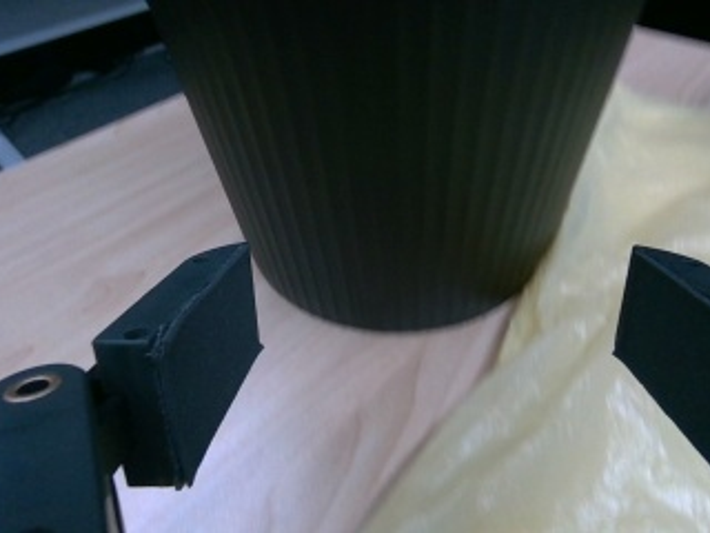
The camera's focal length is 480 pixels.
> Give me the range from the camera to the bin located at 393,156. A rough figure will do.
17 centimetres
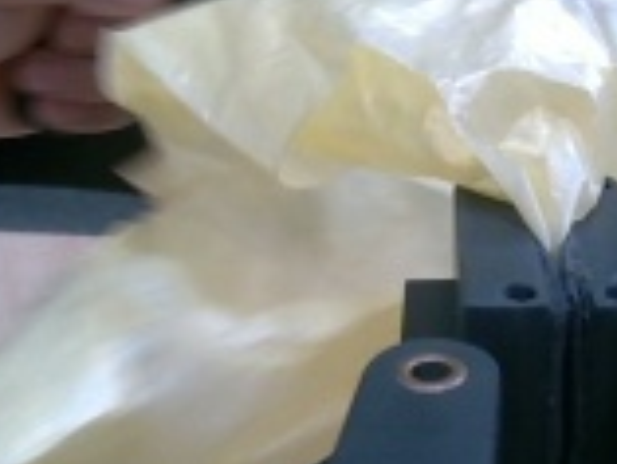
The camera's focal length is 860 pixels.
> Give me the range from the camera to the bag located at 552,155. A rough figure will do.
10 centimetres
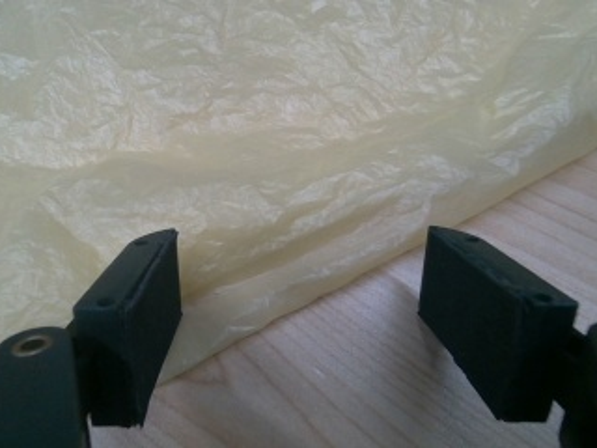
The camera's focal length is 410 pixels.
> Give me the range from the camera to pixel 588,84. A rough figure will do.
15 centimetres
